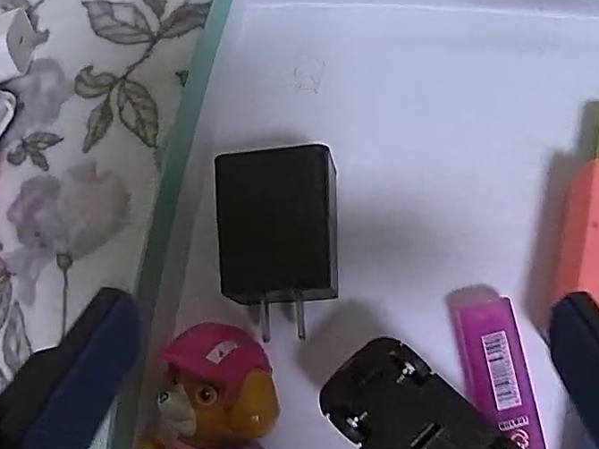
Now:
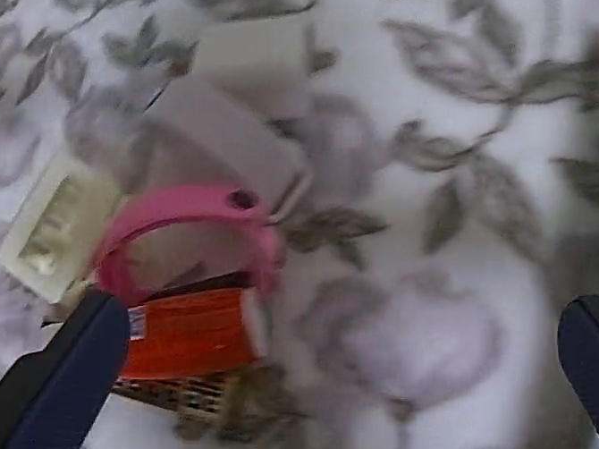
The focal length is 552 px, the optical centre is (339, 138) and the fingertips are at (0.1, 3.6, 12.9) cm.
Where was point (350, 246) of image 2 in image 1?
[42, 155]
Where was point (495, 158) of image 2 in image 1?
[136, 80]
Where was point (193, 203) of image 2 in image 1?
out of view
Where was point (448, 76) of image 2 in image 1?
[114, 31]
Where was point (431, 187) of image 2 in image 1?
[93, 107]
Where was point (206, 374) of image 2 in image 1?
out of view
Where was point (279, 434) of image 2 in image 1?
out of view
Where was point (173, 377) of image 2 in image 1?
out of view
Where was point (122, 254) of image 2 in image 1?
out of view
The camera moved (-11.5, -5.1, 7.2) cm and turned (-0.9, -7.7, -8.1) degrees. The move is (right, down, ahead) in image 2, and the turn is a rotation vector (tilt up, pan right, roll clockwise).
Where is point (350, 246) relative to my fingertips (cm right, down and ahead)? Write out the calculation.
Same point in image 1: (42, 155)
Lens distortion: too large to triangulate
Depth ≈ 18.7 cm
Right of the camera = (x − centre x) × depth ÷ focal length = (350 − 339) × 18.7 ÷ 552 = 0.4 cm
Down from the camera = (y − centre y) × depth ÷ focal length = (246 − 138) × 18.7 ÷ 552 = 3.7 cm
From the fingertips = (right, down, depth) − fingertips = (0.4, 3.7, 18.7) − (0.1, 3.6, 12.9) = (0.3, 0.1, 5.8) cm
Would the fingertips close on that exact spot? no
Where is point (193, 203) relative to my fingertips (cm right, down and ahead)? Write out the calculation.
Same point in image 1: out of view, so can't triangulate
Depth ≈ 15.6 cm
Right of the camera ≈ -4.3 cm
Down from the camera ≈ 1.9 cm
From the fingertips = (right, down, depth) − fingertips = (-4.3, 1.9, 15.6) − (0.1, 3.6, 12.9) = (-4.4, -1.7, 2.7) cm
Would the fingertips close on that exact spot? no
